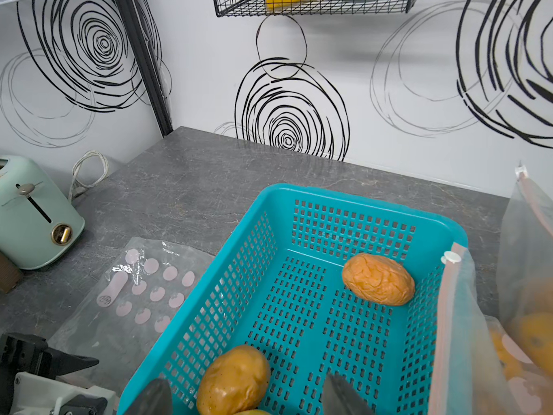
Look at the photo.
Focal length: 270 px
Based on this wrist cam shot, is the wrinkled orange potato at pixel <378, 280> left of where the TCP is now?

No.

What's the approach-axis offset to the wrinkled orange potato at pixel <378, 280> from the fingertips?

23.0 centimetres.

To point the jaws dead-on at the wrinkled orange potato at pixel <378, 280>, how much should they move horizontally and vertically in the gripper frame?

16.9 centimetres to the right and 11.9 centimetres down.

